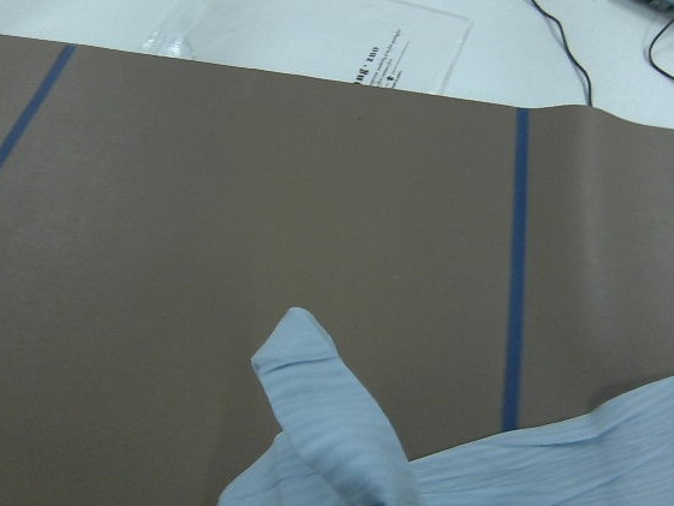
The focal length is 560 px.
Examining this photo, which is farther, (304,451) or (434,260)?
(434,260)

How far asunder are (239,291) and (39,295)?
133mm

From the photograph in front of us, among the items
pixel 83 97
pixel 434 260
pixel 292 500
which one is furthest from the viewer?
pixel 83 97

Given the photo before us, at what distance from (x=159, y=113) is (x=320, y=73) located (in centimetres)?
22.3

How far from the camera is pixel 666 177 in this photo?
0.44 metres

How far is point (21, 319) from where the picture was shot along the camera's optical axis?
0.37 m

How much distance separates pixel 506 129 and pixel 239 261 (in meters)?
0.24

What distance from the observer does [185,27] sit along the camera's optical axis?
2.141ft

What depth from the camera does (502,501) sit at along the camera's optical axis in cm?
32.0

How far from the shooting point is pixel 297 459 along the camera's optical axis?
0.22 meters

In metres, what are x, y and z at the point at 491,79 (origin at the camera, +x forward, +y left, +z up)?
(0.633, -0.177, 0.198)

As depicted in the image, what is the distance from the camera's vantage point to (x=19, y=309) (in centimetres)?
37.5

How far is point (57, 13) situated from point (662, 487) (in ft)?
2.49

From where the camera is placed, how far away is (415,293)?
0.38 metres

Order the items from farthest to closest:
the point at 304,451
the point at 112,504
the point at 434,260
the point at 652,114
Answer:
the point at 652,114, the point at 434,260, the point at 112,504, the point at 304,451

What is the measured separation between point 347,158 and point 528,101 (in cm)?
28.7

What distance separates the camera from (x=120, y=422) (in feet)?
1.12

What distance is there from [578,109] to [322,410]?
39.1cm

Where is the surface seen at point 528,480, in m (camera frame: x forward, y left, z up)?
(0.325, -0.112, -0.133)

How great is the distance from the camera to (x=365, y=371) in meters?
0.36

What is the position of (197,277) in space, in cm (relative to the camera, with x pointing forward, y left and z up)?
(38.8, 9.6, -1.7)

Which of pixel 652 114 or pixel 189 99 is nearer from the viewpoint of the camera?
pixel 189 99

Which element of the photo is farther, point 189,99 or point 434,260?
point 189,99
